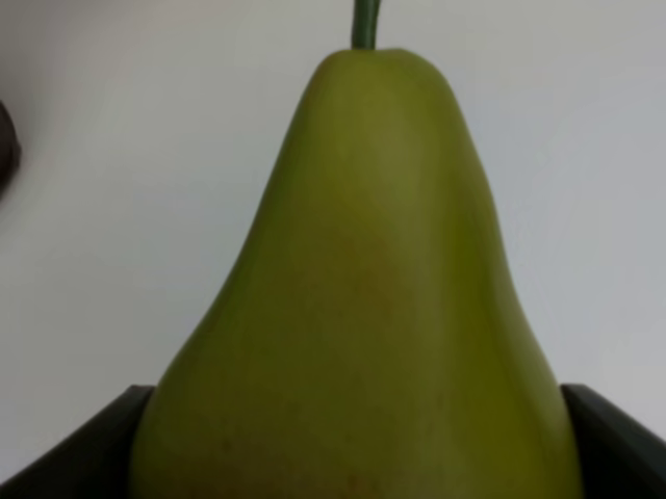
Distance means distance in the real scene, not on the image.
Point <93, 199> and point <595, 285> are 21.3 cm apart.
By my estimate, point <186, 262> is 26.0 cm from the camera.
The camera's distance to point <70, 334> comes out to 25.2 cm.
